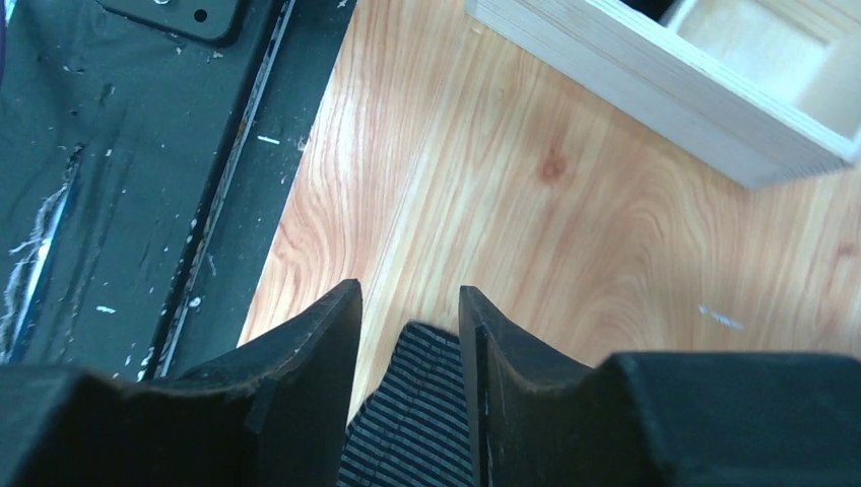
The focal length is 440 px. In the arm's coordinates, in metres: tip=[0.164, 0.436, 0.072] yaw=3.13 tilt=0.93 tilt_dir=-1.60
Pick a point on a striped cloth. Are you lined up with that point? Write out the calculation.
Striped cloth: pixel (407, 430)
Spot straight below the gripper: (412, 284)
Error right in the image: about -0.003 m
Error up in the image: about -0.068 m
Image right, in the arm's axes = (cos(yaw), sin(yaw)) = (cos(3.13), sin(3.13)) = (-1.000, 0.012)
Image up, in the arm's axes = (-sin(yaw), cos(yaw)) = (-0.012, -1.000)
Move = error right * image right + error up * image up = -0.003 * (-1.000, 0.012) + (-0.068) * (-0.012, -1.000) = (0.004, 0.068) m
Target = tip + move = (0.164, 0.436) + (0.004, 0.068) = (0.168, 0.504) m
Distance to move = sqrt(0.004^2 + 0.068^2) = 0.068 m
Lined up (within 0.02 m)? 0.068 >= 0.02, so no
